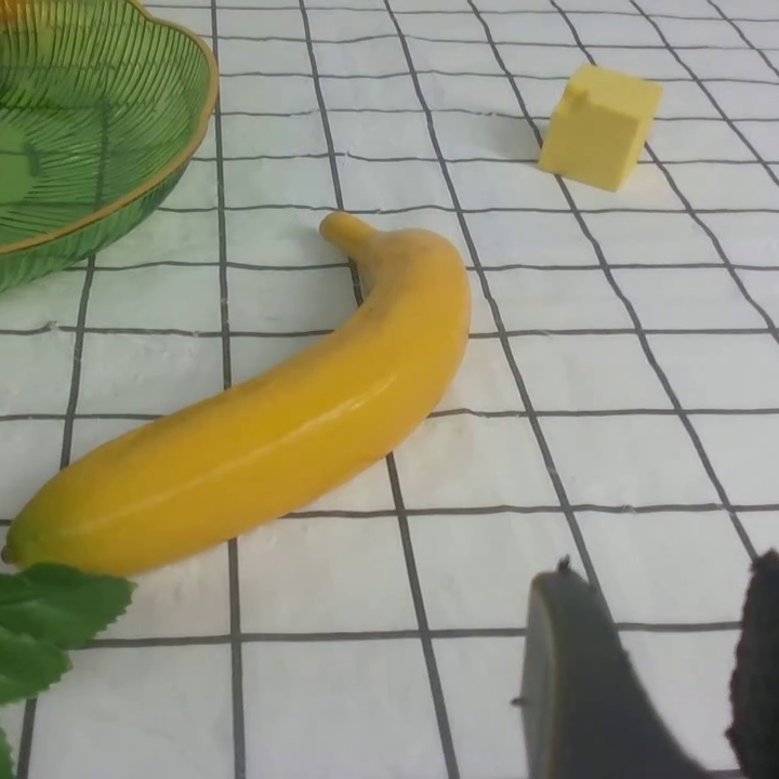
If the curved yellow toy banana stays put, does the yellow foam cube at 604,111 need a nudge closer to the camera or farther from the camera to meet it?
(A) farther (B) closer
B
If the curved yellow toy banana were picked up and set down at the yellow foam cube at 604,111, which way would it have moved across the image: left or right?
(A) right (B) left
A
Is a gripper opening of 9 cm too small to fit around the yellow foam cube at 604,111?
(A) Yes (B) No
B
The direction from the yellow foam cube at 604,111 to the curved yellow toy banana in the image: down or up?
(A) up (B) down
B
